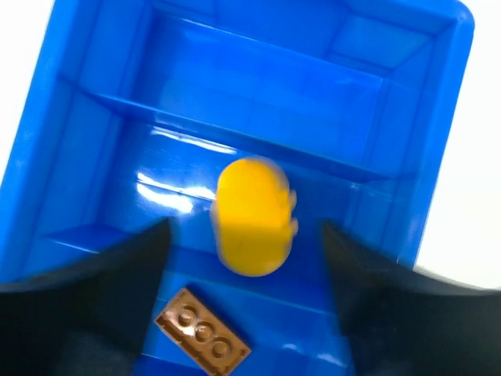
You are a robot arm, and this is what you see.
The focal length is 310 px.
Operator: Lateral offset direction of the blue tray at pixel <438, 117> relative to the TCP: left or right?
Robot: right
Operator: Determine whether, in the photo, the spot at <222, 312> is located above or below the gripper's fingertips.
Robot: below
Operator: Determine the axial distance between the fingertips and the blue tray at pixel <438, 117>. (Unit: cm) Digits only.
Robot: 4.2
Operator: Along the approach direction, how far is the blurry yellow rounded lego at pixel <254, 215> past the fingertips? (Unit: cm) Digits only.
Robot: 1.2
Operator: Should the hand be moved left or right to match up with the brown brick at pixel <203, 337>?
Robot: left
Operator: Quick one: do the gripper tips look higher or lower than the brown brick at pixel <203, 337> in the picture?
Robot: higher
